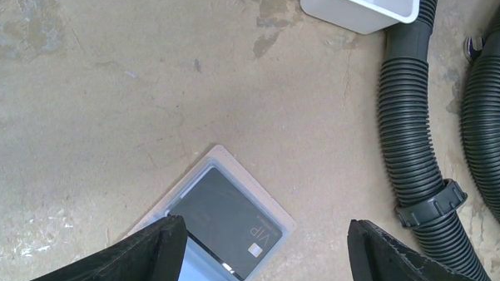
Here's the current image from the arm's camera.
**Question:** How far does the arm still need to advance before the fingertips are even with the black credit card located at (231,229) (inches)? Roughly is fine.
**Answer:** ~3 inches

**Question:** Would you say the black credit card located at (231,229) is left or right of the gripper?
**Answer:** Left

